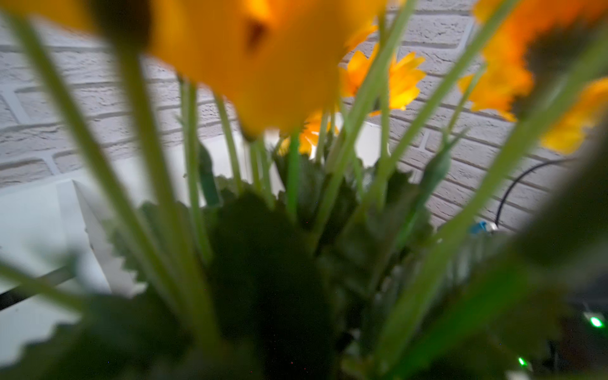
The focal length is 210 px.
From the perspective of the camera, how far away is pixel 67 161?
1.232ft

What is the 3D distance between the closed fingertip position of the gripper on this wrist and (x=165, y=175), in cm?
7.6

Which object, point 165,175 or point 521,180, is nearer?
point 165,175

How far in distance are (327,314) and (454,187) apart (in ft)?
1.920

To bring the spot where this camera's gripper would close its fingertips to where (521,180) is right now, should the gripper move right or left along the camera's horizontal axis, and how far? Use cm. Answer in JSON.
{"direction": "right", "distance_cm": 44.5}

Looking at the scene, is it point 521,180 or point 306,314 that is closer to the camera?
point 306,314

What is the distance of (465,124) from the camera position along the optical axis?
461 millimetres

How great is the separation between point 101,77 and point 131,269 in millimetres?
467

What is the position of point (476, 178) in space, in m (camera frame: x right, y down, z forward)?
(0.395, -0.031, 0.478)

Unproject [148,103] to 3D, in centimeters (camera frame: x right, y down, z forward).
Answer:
(-3.5, -1.9, 4.9)

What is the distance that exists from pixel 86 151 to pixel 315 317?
8.2 centimetres

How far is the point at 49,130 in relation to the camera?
338mm

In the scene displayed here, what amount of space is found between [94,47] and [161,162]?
479mm

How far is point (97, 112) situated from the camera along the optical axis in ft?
1.266

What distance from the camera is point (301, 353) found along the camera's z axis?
61 mm

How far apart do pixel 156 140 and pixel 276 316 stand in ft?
0.180

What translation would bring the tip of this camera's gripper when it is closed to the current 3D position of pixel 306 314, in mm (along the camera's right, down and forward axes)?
(2, -17, -32)

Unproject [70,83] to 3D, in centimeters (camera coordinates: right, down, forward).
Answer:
(-38.2, -17.1, 35.3)

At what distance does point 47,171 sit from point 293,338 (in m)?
0.540

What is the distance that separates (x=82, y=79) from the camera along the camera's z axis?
36.0 centimetres

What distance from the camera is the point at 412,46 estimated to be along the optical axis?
1.601ft

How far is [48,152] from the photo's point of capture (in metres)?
0.349

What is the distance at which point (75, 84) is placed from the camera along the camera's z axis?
357 mm
